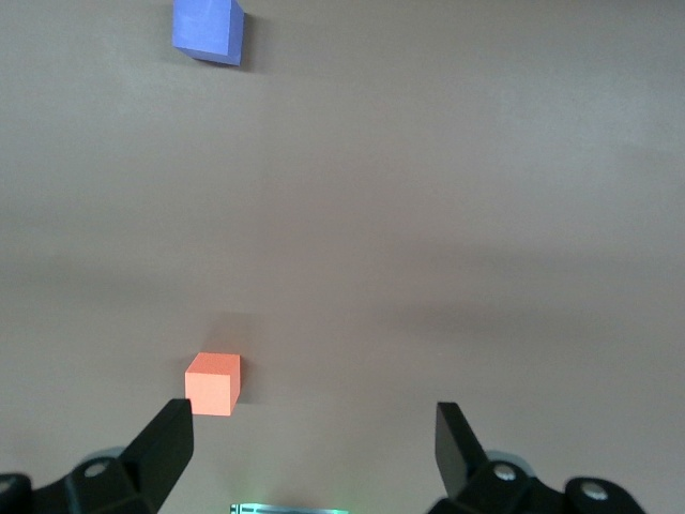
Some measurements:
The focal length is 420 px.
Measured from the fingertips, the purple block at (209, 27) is 44 centimetres away.
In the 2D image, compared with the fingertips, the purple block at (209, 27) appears higher.
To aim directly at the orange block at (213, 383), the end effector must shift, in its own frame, down.
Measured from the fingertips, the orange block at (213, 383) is 44 centimetres away.
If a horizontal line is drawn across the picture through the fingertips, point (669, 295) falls above it.
